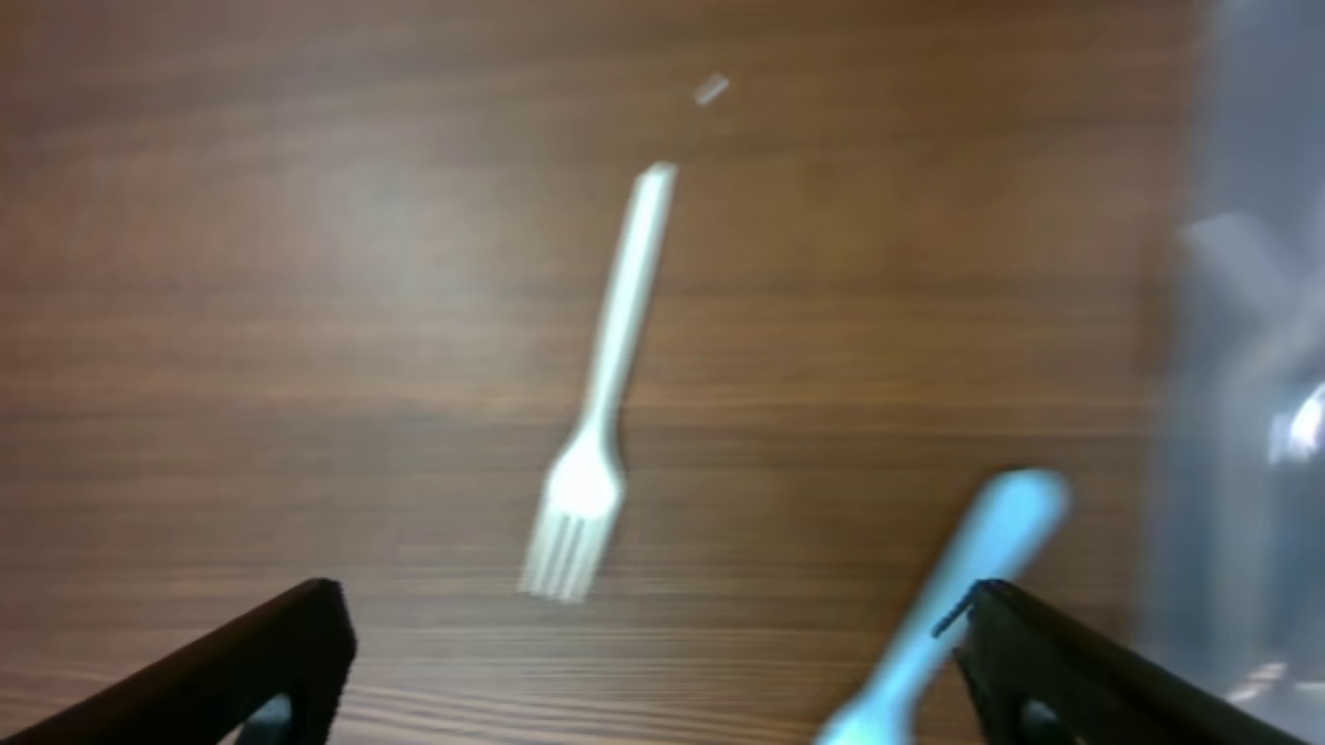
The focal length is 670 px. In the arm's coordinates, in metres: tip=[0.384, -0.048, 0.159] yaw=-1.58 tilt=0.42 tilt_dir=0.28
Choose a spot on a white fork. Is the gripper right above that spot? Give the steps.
White fork: at (601, 394)
Where the gripper would land: (714, 437)
Gap right in the picture ≈ -0.045 m
Gap up in the picture ≈ 0.016 m
Picture right, in the arm's axes = (cos(yaw), sin(yaw)) = (cos(-1.58), sin(-1.58)) = (-0.009, -1.000)
Picture up, in the arm's axes = (-sin(yaw), cos(yaw)) = (1.000, -0.009)
Move = gap right · picture right + gap up · picture up = -0.045 · (-0.009, -1.000) + 0.016 · (1.000, -0.009) = (0.016, 0.045) m
Goal = tip + move = (0.384, -0.048) + (0.016, 0.045) = (0.400, -0.003) m
Distance to move = √(0.016² + 0.045²) = 0.048 m
Lined up (within 0.02 m)? 0.048 ≥ 0.02, so no
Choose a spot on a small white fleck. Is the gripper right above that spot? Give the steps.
Small white fleck: at (711, 92)
Where the gripper would land: (714, 437)
Gap right in the picture ≈ -0.003 m
Gap up in the picture ≈ 0.132 m
Picture right, in the arm's axes = (cos(yaw), sin(yaw)) = (cos(-1.58), sin(-1.58)) = (-0.009, -1.000)
Picture up, in the arm's axes = (-sin(yaw), cos(yaw)) = (1.000, -0.009)
Move = gap right · picture right + gap up · picture up = -0.003 · (-0.009, -1.000) + 0.132 · (1.000, -0.009) = (0.132, 0.002) m
Goal = tip + move = (0.384, -0.048) + (0.132, 0.002) = (0.516, -0.046) m
Distance to move = √(0.132² + 0.002²) = 0.132 m
Lined up (within 0.02 m)? 0.132 ≥ 0.02, so no
